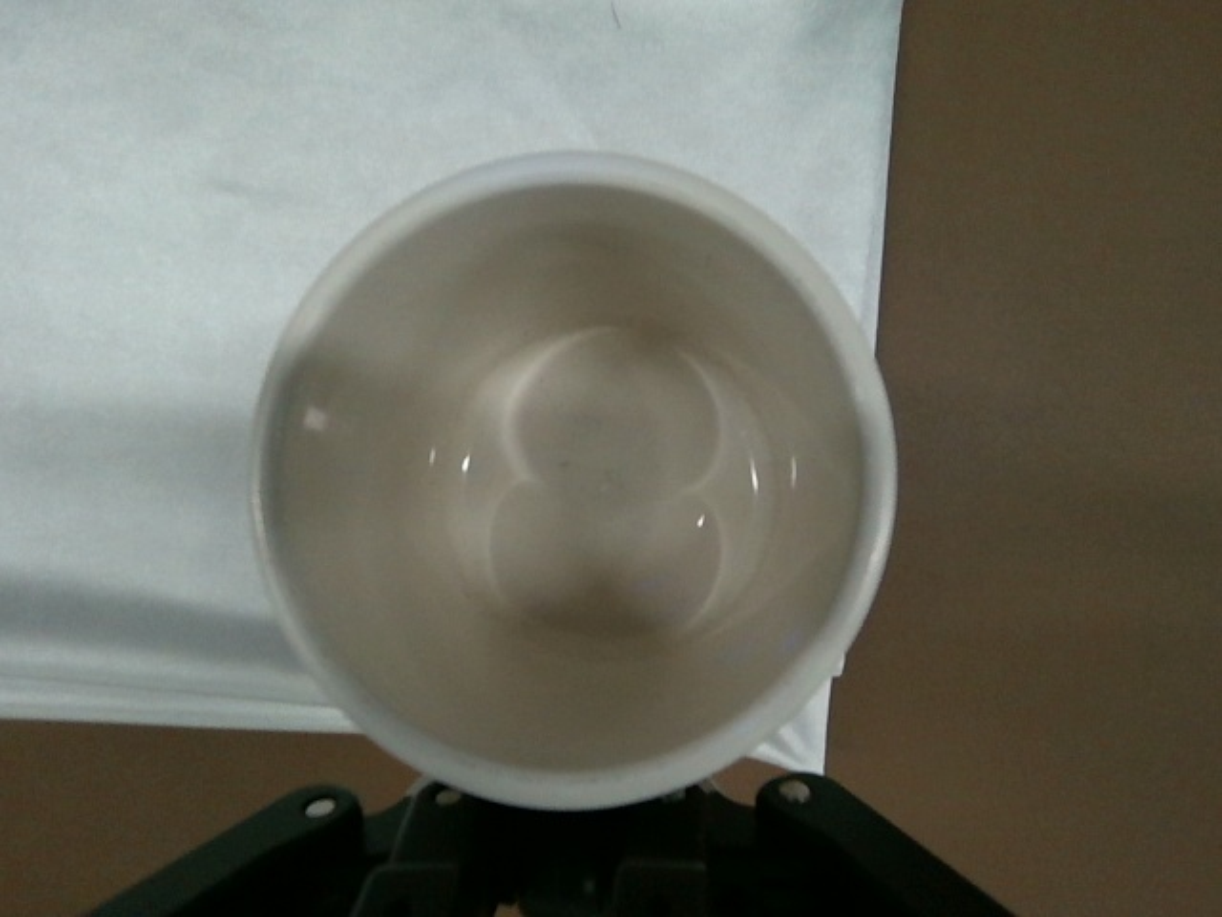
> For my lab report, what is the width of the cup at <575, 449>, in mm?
97 mm.
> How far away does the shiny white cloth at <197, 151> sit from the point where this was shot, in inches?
11.3 in.
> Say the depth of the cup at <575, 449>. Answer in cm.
19.3 cm.
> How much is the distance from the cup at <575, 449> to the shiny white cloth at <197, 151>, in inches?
8.5 in.
